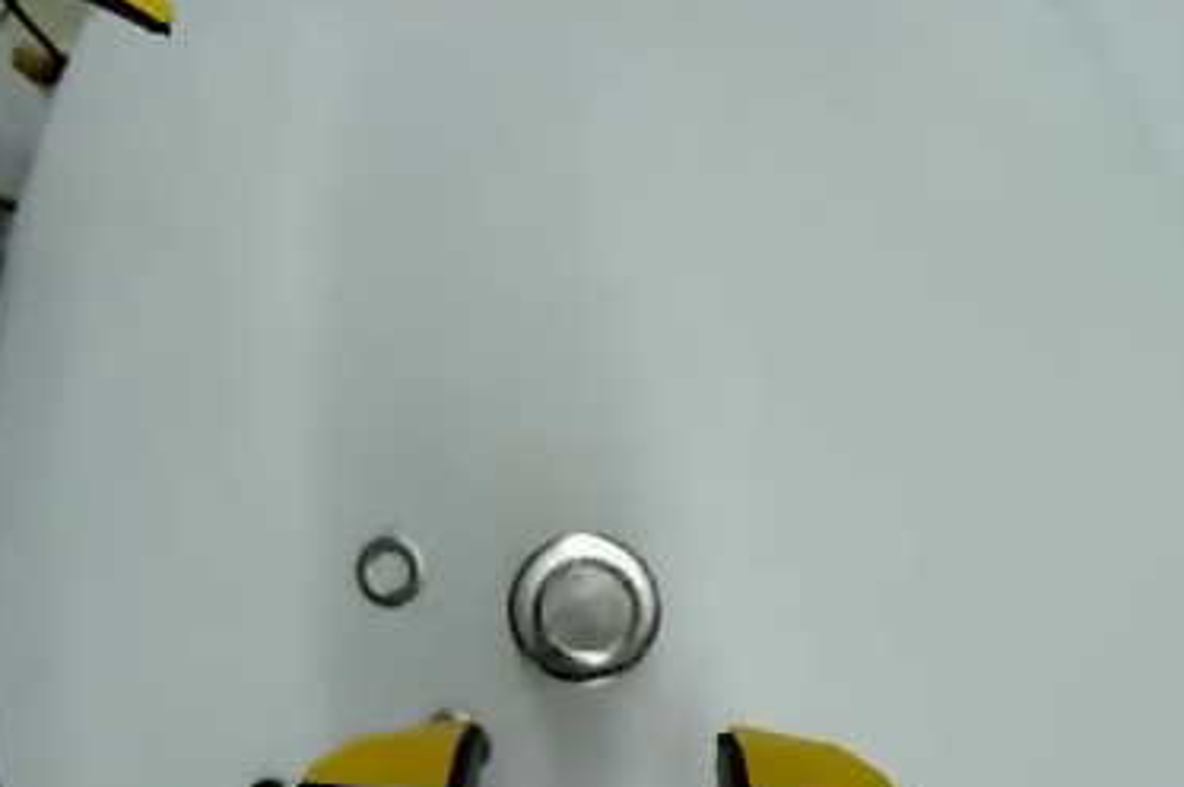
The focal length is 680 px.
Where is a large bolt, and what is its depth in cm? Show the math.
Location: (585, 610)
Opposite edges: (584, 534), (584, 680)
Apparent span = 680 − 534 = 146 px
Physical span ≈ 3.7 cm
Distance from the camera = focal length × physical span / apparent span = 680 × 3.7 / 146 = 17.2 cm
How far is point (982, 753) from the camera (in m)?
0.161
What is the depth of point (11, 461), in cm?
18.4
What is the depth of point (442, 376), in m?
0.190
